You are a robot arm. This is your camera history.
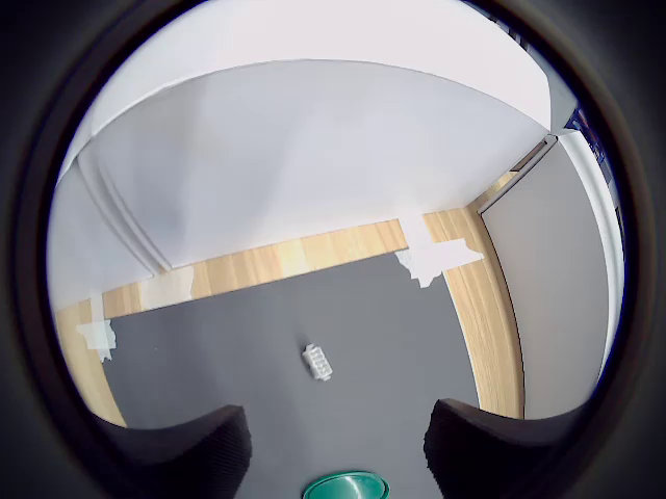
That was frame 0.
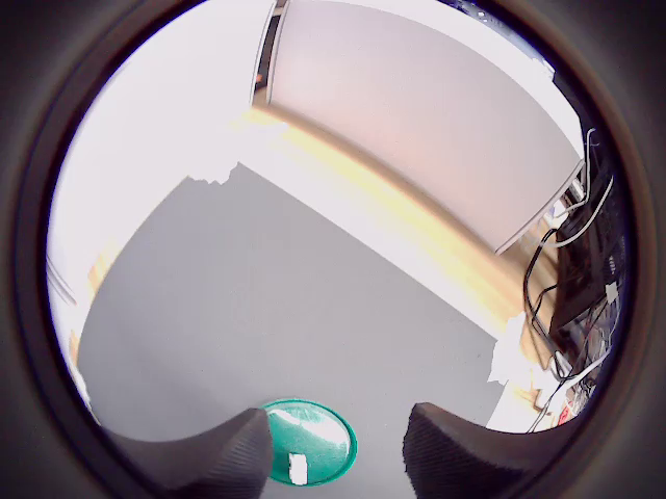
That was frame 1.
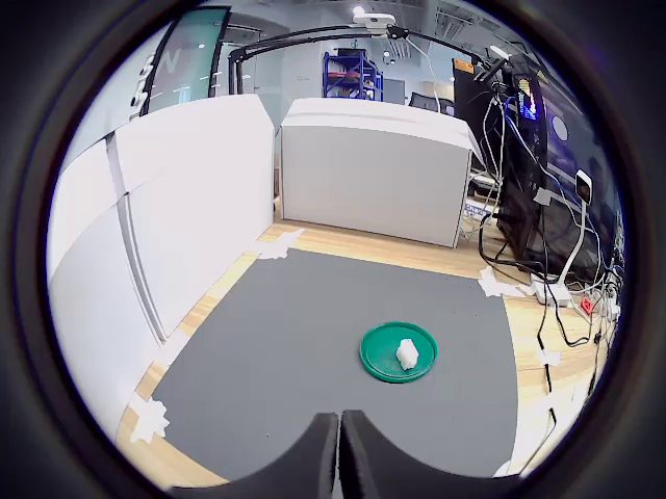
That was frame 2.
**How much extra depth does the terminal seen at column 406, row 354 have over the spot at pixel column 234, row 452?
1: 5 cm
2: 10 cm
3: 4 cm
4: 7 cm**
2

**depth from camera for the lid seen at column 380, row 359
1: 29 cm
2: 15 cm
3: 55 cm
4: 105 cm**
1

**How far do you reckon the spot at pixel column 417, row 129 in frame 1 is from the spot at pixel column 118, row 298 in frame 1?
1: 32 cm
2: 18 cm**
1

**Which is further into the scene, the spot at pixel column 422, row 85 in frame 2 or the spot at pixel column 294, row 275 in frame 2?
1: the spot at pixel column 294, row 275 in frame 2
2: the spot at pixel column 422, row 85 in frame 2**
2

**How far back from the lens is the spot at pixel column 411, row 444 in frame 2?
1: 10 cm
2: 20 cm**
2

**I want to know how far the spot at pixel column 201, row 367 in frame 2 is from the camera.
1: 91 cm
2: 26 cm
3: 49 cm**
2

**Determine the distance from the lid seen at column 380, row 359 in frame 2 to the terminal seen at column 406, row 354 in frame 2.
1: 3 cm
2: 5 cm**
1

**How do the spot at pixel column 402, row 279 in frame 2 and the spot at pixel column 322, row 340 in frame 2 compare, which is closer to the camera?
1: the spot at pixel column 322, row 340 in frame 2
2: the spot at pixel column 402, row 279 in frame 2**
1

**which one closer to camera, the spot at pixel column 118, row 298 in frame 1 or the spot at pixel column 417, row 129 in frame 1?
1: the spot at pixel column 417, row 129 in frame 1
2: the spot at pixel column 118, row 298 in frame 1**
2

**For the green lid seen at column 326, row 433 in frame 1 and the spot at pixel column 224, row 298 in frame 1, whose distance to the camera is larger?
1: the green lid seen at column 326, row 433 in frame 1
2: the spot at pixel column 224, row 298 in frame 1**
2

